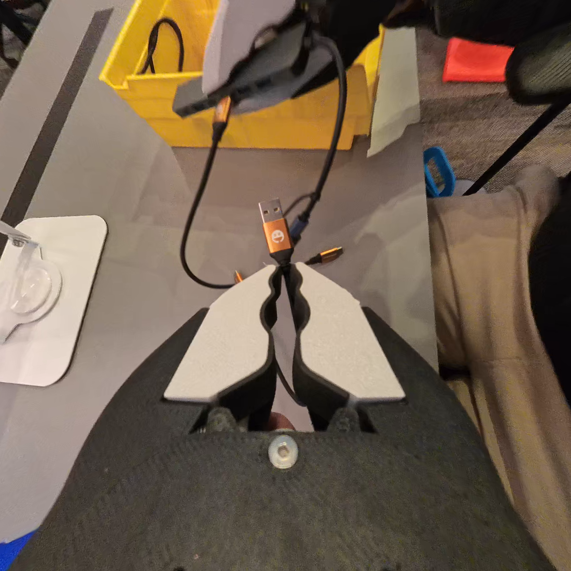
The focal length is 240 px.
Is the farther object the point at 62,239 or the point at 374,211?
the point at 62,239

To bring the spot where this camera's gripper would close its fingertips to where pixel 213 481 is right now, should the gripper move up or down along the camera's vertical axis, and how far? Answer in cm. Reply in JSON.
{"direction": "down", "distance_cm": 4.7}

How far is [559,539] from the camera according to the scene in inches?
7.02

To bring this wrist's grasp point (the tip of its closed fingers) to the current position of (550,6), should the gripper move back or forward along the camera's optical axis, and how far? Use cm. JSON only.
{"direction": "forward", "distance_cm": 5.7}

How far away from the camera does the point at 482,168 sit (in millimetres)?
1002

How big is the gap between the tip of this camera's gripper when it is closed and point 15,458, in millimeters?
386

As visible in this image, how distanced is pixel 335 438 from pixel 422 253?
25.2cm

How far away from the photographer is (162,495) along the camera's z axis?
43mm

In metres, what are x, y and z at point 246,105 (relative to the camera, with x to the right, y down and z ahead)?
(-0.030, -0.139, 0.185)

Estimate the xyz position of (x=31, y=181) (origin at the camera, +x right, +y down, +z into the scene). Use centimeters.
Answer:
(-41.3, -16.9, 39.0)

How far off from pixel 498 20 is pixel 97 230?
489 millimetres

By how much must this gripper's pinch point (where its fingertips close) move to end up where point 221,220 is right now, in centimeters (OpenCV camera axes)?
(-8.3, -7.4, 16.6)

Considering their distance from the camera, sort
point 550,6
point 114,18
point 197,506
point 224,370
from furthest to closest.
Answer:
point 114,18, point 550,6, point 224,370, point 197,506

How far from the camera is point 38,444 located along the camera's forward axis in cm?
26.8

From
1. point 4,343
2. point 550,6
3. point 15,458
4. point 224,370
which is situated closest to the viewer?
point 224,370

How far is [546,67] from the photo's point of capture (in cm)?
21.1

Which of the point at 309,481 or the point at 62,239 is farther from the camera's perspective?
the point at 62,239

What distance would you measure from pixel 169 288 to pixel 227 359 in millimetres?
255

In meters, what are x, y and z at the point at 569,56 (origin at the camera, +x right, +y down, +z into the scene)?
(0.246, -0.199, 0.208)

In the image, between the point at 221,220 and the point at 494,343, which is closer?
the point at 494,343

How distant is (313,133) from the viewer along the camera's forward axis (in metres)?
0.286

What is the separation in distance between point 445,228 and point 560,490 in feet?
0.827

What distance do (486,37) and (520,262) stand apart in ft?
0.703

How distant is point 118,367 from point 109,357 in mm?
18

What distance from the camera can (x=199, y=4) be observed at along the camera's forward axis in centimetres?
33.9

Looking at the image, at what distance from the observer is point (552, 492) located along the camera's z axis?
0.187m

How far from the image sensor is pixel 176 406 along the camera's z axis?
0.061m
